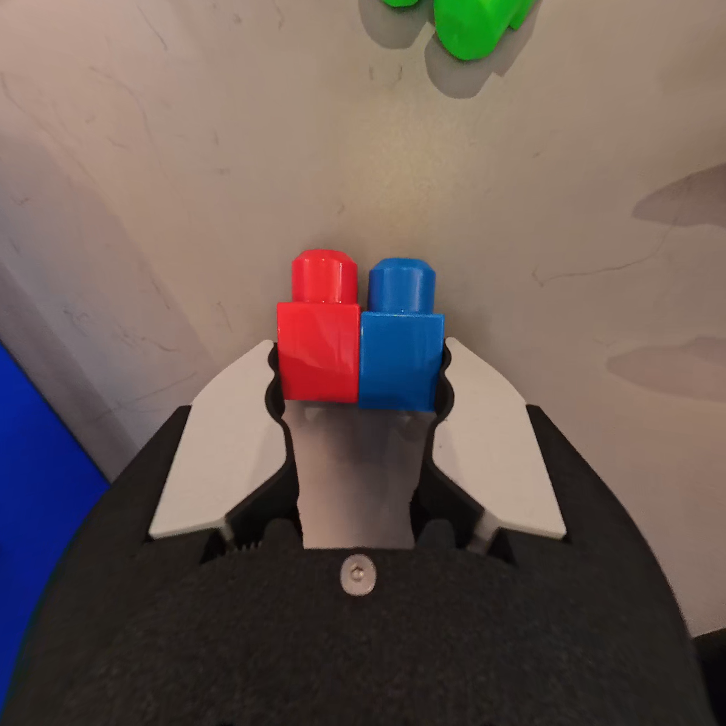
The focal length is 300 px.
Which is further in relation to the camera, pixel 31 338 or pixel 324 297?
pixel 31 338

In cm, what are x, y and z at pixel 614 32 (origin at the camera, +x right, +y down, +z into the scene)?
(9.6, -12.7, 11.7)

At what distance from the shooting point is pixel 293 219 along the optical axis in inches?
5.40

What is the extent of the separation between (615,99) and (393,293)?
0.119 metres

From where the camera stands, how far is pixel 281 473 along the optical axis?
0.069m

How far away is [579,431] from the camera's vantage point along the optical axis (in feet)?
0.483

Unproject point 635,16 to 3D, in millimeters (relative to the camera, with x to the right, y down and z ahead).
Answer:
(103, -131, 115)

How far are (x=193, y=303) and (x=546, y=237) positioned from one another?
16.4 cm

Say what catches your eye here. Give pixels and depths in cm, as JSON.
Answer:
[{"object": "blue block", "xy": [398, 361], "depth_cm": 11.5}, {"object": "red block", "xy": [319, 350], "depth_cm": 11.5}]

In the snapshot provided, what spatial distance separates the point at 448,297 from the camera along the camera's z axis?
5.49 inches

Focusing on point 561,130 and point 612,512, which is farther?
point 561,130

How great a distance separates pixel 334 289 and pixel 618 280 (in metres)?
0.124

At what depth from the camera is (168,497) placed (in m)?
0.064

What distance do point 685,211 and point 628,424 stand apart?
95 millimetres

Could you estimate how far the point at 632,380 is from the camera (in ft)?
0.463

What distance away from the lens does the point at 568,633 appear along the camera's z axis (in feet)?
0.141

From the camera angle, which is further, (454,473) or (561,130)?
(561,130)

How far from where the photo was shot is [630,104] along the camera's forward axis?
12.1 centimetres
